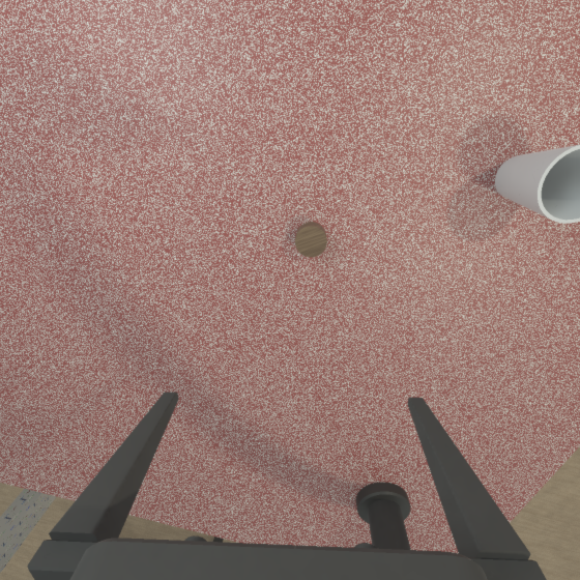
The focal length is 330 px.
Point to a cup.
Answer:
(556, 187)

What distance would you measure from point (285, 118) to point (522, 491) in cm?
68.1

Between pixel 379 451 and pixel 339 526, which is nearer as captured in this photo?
pixel 379 451

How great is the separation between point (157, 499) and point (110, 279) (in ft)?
1.442

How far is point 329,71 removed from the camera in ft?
1.101

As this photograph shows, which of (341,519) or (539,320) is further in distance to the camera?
(341,519)

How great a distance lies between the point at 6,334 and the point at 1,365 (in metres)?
0.063

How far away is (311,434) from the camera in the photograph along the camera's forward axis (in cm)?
52.7

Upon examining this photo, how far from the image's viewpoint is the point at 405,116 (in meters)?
0.347

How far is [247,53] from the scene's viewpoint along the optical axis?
1.094 feet

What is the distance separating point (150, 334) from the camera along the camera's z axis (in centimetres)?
47.1

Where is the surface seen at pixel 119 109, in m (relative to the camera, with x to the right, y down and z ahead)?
(-0.187, -0.198, 0.360)

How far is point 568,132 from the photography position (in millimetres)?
344

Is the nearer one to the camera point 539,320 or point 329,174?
point 329,174

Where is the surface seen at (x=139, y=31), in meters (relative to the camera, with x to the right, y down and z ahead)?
(-0.152, -0.261, 0.332)

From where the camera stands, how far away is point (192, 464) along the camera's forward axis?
1.870 feet

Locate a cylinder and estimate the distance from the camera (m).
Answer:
(311, 239), 0.378 m

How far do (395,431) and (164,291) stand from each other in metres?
0.406

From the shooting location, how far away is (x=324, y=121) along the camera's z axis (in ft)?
1.159
